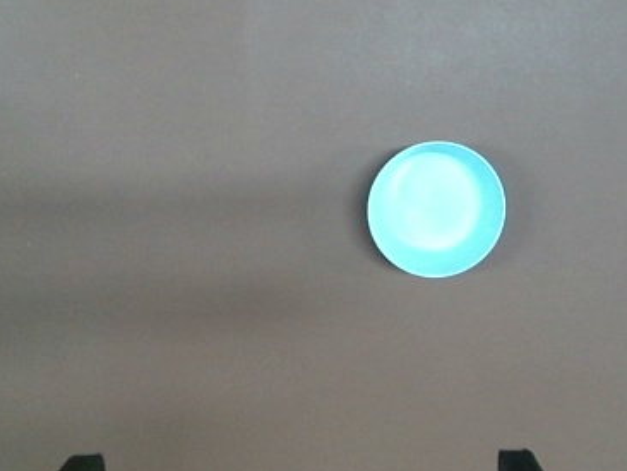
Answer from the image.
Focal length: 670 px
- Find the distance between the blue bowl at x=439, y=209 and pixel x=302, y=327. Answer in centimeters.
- About 17.3 cm, straight-line.
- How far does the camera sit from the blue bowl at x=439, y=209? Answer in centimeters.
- Roughly 60.2 cm from the viewpoint.
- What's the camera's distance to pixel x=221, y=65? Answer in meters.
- Its depth is about 0.595 m.
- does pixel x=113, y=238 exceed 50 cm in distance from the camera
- Yes.
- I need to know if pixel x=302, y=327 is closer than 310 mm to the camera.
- No.
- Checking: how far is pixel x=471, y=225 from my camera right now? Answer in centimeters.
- Estimated at 59.6 cm.
